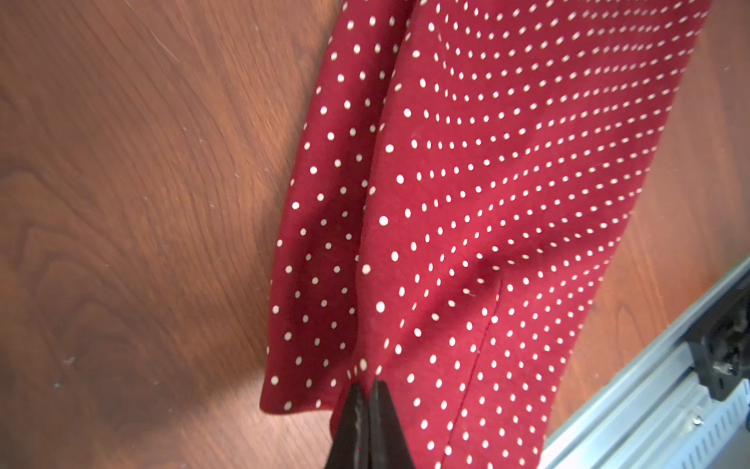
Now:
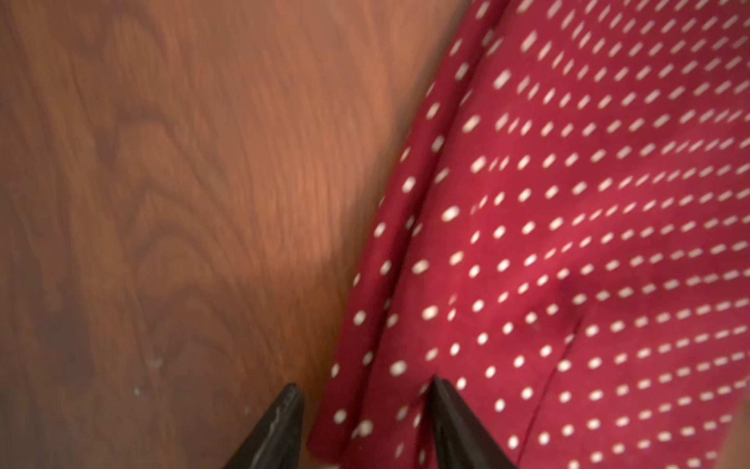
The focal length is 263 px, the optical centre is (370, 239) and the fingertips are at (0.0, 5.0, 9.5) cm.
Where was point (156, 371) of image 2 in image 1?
[70, 367]
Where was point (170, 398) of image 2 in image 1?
[86, 384]
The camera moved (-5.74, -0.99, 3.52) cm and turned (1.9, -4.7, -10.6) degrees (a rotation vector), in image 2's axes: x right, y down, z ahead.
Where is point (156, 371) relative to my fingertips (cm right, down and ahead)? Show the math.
Match in image 1: (70, 367)
Lens distortion: small
Without the rotation = (70, 367) rotated by (-1.9, 4.7, 10.6) degrees = (95, 315)
Parallax in x = 95 - 156 = -61 px
Pixels from centre = 95 - 370 = -275 px
Depth = (focal length * move right - pixels from centre * move ahead) / parallax = (263 * (-5.74) - (-275) * 3.52) / (-61) = (-1509.62 - (-968)) / (-61) = -541.62 / (-61) = 8.9 cm
Right of the camera ≈ -7.2 cm
Down from the camera ≈ 4.2 cm
From the fingertips = (right, down, depth) - fingertips = (-7.2, 4.2, 8.9) - (0.0, 5.0, 9.5) = (-7.2, -0.8, -0.6) cm
Between the fingers? no
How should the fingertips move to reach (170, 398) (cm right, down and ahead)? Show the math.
Match in image 1: (86, 384)
Lens distortion: small
Without the rotation = (86, 384) rotated by (-1.9, 4.7, 10.6) degrees = (105, 333)
Parallax in x = 105 - 170 = -65 px
Pixels from centre = 105 - 370 = -265 px
Depth = (focal length * move right - pixels from centre * move ahead) / parallax = (263 * (-5.74) - (-265) * 3.52) / (-65) = (-1509.62 - (-932.8)) / (-65) = -576.82 / (-65) = 8.9 cm
Right of the camera ≈ -6.8 cm
Down from the camera ≈ 5.0 cm
From the fingertips = (right, down, depth) - fingertips = (-6.8, 5.0, 8.9) - (0.0, 5.0, 9.5) = (-6.8, 0.0, -0.6) cm
Between the fingers? no
